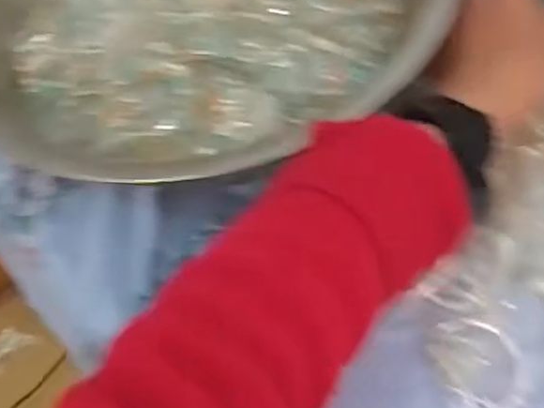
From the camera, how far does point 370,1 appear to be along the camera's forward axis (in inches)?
18.61

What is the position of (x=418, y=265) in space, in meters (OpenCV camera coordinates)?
(0.067, 0.028, 0.326)

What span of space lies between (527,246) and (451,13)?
0.14 metres

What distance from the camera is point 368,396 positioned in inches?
15.34

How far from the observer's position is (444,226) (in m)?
0.33

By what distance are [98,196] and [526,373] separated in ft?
0.93

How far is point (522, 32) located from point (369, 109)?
0.12 m

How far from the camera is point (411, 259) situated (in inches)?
12.66

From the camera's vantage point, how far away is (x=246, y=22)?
48.5 centimetres

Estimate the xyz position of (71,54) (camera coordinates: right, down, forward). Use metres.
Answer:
(-0.141, -0.105, 0.491)

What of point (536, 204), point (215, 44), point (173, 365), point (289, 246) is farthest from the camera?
point (215, 44)

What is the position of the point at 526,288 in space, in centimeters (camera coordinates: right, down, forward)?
(14.5, 4.7, 40.6)

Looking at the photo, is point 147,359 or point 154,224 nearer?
point 147,359

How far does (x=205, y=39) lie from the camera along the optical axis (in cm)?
48.2

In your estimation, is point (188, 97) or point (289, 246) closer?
point (289, 246)

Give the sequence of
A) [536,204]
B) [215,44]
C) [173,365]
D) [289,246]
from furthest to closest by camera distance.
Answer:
[215,44] > [536,204] > [289,246] > [173,365]

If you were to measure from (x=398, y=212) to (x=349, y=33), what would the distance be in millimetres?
200

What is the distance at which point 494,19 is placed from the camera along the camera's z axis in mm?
423

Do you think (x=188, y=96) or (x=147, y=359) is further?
(x=188, y=96)

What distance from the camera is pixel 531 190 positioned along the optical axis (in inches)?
16.78

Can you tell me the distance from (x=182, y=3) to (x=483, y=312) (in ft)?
0.95

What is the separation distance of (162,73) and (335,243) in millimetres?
232

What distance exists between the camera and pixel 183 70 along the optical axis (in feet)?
1.54
